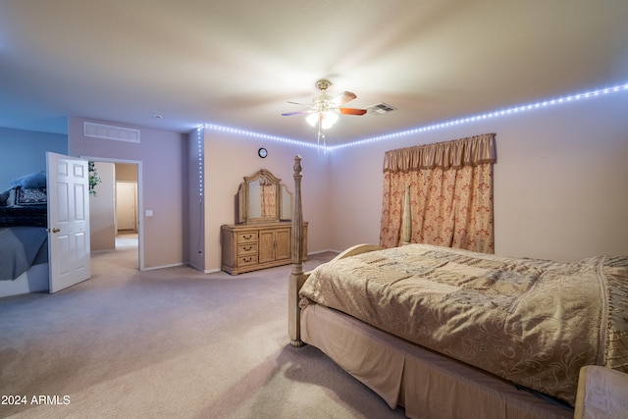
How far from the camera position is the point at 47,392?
1.73 meters

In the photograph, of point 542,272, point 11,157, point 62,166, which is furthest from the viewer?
point 11,157

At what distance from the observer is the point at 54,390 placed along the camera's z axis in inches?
69.1

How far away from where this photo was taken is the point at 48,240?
346cm

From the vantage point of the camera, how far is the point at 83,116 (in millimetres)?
3881

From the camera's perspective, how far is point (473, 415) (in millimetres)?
1304

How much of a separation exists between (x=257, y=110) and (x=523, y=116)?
3610 millimetres

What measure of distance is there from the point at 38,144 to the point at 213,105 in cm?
425

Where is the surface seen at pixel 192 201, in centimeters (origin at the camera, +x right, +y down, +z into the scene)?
(-224, -15, 482)

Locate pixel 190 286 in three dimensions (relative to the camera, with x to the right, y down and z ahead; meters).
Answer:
(-1.80, 1.12, 3.80)

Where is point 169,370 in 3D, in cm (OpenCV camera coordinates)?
(-109, 122, 197)

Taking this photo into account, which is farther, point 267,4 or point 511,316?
point 267,4

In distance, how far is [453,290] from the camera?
1.57m

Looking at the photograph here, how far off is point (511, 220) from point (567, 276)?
2.23m

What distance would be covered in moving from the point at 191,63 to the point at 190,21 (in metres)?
0.59

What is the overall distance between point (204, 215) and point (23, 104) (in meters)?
2.65

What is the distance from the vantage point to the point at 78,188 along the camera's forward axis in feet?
12.9

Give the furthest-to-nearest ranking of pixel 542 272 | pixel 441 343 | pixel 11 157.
pixel 11 157
pixel 542 272
pixel 441 343

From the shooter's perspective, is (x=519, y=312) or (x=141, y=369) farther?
(x=141, y=369)

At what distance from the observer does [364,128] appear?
4512 mm

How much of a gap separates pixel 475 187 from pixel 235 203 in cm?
398

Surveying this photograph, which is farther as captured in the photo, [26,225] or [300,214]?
[26,225]

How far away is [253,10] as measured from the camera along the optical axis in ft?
5.62
